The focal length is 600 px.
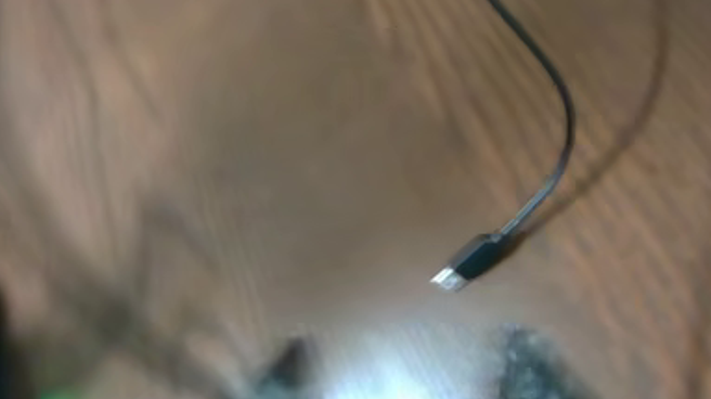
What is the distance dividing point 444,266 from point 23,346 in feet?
1.141

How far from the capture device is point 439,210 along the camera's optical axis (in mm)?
357

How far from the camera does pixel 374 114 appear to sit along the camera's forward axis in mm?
399

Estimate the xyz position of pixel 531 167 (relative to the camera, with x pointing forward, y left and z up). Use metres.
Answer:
(0.339, -0.101, 0.018)

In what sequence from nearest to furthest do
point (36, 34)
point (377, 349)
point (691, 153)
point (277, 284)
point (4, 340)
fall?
point (691, 153) < point (377, 349) < point (277, 284) < point (4, 340) < point (36, 34)

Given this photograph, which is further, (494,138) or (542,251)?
(494,138)

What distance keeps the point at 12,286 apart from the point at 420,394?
0.368 meters

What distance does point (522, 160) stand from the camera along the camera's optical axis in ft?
1.123

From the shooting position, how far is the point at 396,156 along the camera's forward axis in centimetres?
38.1

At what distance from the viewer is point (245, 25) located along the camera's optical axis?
48.0cm

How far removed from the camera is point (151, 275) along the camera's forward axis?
44.7 cm

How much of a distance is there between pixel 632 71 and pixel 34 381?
46.9 cm

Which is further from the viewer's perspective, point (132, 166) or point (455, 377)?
point (132, 166)

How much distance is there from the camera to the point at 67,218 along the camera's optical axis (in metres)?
0.507

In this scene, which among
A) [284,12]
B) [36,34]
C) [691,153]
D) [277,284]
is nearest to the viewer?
[691,153]

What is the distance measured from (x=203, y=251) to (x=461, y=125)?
20.0 cm

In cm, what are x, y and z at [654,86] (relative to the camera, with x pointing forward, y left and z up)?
(32.0, -16.5, 6.2)

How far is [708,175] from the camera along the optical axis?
294 mm

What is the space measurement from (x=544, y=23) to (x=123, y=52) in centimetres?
36.8

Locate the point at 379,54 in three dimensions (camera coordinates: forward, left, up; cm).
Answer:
(41.1, -1.7, 10.0)

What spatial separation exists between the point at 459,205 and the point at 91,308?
0.956 ft

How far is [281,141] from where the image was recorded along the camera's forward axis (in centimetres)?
42.8

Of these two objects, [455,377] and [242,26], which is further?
[242,26]
